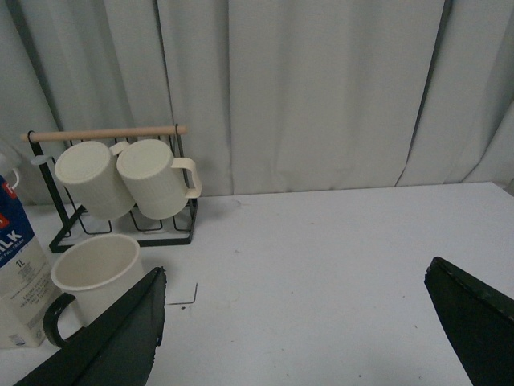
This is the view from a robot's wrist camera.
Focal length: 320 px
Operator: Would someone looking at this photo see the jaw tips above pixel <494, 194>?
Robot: No
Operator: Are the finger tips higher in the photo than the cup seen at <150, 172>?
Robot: No
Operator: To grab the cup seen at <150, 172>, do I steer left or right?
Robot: Left
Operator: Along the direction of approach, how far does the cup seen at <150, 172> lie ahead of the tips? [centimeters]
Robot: Around 30.0 centimeters
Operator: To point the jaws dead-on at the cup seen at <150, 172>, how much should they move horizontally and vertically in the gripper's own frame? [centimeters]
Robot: Left 14.8 centimeters and down 11.1 centimeters
